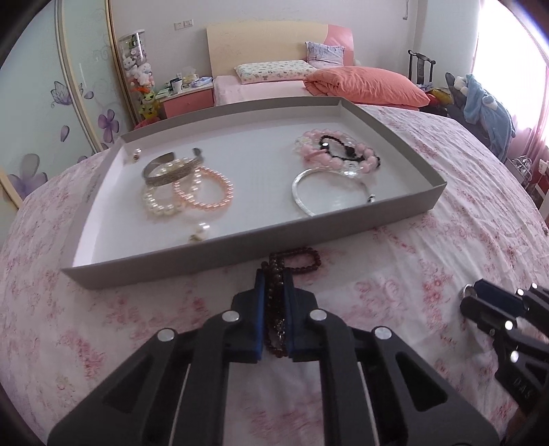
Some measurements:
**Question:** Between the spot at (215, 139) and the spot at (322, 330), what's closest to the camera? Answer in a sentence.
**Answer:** The spot at (215, 139) and the spot at (322, 330) differ in depth, and the closer of them is the spot at (322, 330).

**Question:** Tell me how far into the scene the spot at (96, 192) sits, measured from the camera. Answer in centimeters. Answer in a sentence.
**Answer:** The spot at (96, 192) lies at roughly 16.0 cm from the camera.

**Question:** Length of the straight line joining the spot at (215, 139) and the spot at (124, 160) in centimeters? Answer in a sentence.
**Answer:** Going straight from the spot at (215, 139) to the spot at (124, 160) covers 13.4 cm.

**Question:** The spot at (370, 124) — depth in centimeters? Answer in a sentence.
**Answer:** The photo places the spot at (370, 124) at a depth of 22.4 cm.

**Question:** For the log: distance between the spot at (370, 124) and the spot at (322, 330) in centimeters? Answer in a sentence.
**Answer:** The segment joining the spot at (370, 124) and the spot at (322, 330) has a length of 24.8 cm.

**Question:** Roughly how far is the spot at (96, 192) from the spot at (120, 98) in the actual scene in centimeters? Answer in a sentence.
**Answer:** The vector from the spot at (96, 192) to the spot at (120, 98) has a length of 201.8 cm.

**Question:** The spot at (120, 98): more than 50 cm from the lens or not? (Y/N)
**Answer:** Y

